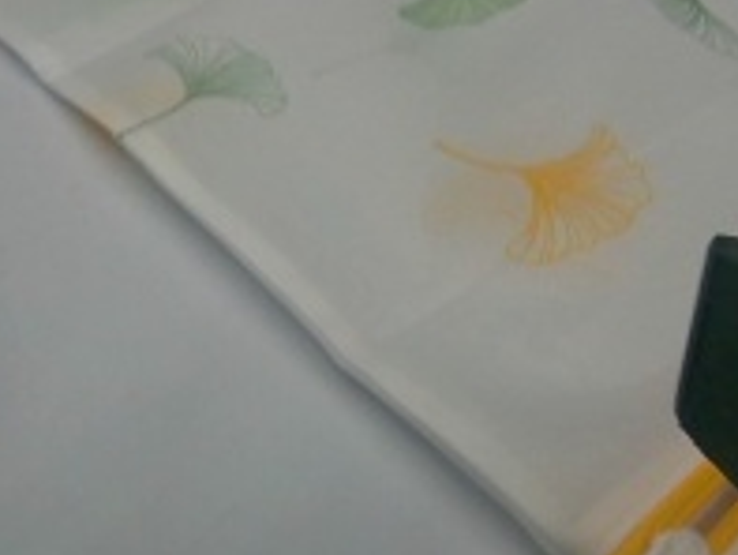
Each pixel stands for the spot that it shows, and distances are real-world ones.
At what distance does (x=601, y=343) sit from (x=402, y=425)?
5.5cm

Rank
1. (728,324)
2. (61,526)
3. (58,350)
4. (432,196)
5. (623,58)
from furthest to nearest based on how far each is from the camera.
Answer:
(623,58) → (432,196) → (58,350) → (61,526) → (728,324)

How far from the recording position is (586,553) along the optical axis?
6.45 inches

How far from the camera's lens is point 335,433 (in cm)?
18.4

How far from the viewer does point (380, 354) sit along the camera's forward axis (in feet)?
0.645

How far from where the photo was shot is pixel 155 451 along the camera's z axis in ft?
0.577

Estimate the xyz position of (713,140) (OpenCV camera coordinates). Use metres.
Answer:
(0.104, -0.041, 0.261)

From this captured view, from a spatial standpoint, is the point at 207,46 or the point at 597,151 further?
the point at 207,46

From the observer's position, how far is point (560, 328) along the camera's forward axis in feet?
0.681

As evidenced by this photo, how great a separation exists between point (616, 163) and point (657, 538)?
0.391 ft

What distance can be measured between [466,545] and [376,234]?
0.090 meters

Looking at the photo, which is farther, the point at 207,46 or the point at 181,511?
the point at 207,46

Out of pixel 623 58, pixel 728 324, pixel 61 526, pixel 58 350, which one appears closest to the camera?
pixel 728 324

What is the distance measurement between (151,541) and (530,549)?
0.077 m

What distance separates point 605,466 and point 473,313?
0.161ft

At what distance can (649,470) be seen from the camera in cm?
18.0

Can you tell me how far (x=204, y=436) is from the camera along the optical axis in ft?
0.590

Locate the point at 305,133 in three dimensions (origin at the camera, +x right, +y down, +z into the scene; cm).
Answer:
(-2.0, -4.5, 25.4)

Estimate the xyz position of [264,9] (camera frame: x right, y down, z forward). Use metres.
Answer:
(-0.039, -0.098, 0.298)

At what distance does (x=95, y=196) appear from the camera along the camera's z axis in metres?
0.238

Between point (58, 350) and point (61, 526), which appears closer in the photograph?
point (61, 526)

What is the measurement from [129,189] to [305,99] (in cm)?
6.5

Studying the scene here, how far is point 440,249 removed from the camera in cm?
22.3
